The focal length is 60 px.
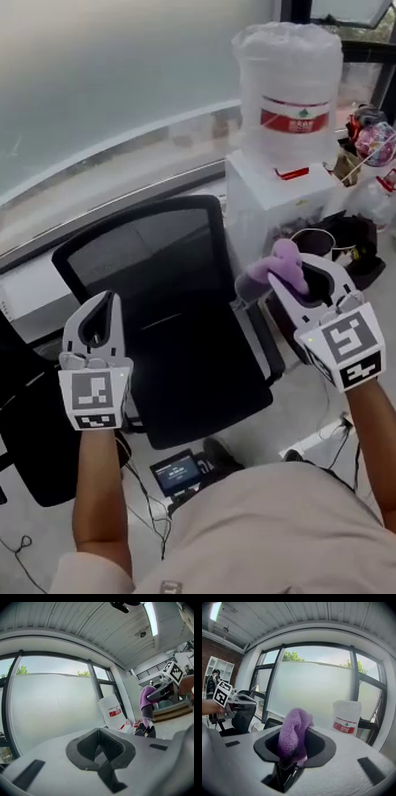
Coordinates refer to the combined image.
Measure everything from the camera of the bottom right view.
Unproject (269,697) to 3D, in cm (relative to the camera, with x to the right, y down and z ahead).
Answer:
(-72.6, -3.8, 129.0)

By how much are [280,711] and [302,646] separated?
67.34 inches

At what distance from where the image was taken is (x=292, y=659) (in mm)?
1207

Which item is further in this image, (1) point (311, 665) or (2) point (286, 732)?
(1) point (311, 665)

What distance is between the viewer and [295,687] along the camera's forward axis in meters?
1.154

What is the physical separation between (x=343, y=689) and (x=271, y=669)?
1818 millimetres

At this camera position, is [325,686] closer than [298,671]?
Yes

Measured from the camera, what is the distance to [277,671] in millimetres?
1291

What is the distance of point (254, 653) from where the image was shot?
4.029 ft

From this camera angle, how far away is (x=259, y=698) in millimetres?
1583

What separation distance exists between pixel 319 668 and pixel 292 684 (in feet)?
2.111

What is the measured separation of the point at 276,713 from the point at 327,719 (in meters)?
1.096

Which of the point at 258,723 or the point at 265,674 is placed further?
the point at 265,674

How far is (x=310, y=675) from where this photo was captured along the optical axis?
1.063m

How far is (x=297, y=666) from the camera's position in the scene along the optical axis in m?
1.149

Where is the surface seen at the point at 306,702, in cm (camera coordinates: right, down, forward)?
(14.0, 7.5, 107.7)

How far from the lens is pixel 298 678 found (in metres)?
1.134
